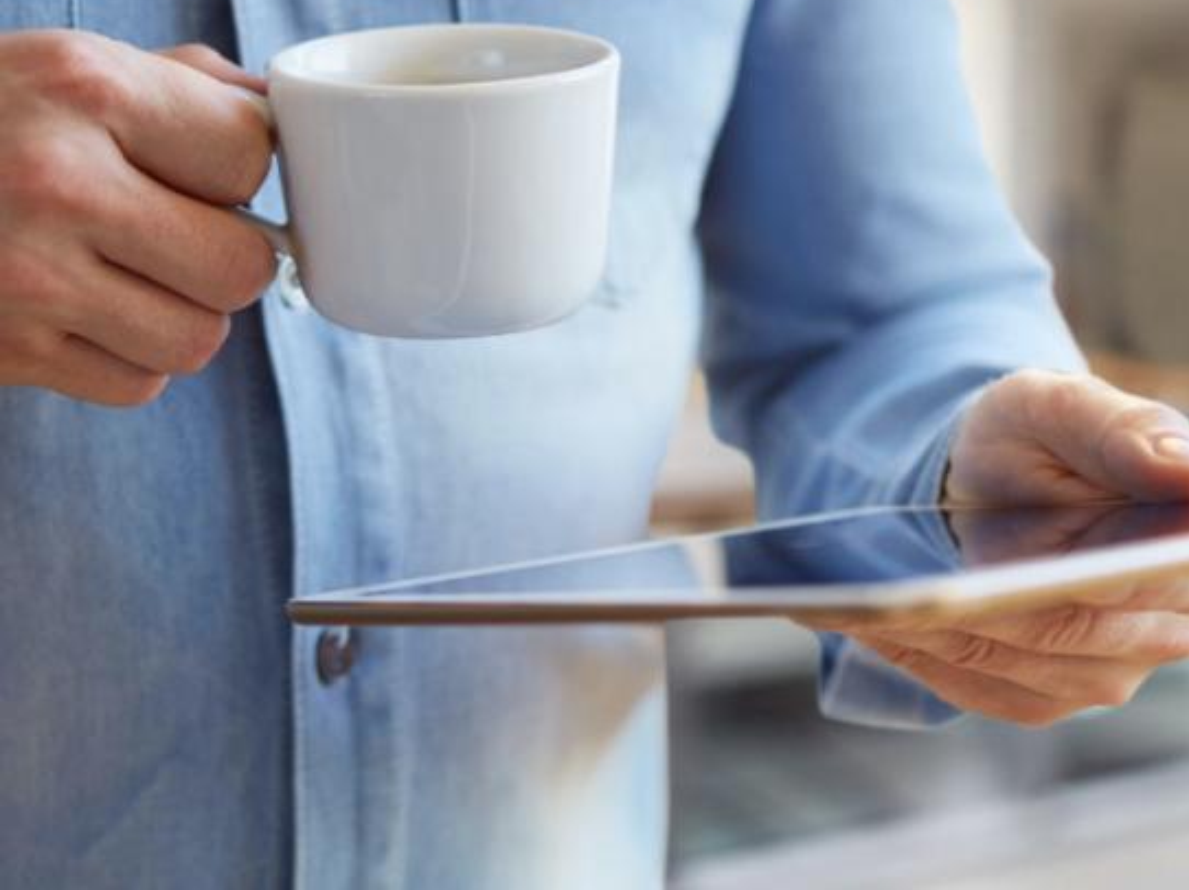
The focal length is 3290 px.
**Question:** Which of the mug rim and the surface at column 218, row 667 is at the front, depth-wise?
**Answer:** The mug rim

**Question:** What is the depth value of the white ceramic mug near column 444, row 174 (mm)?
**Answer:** 801 millimetres

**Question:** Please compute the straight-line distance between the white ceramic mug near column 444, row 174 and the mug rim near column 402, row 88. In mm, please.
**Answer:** 25 millimetres

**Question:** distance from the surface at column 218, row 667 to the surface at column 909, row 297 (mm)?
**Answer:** 256 millimetres

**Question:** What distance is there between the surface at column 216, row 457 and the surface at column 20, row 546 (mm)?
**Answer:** 60 millimetres

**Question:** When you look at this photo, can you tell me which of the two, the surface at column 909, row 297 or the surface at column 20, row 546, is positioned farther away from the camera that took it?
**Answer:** The surface at column 909, row 297

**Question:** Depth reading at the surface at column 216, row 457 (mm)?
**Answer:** 935 millimetres

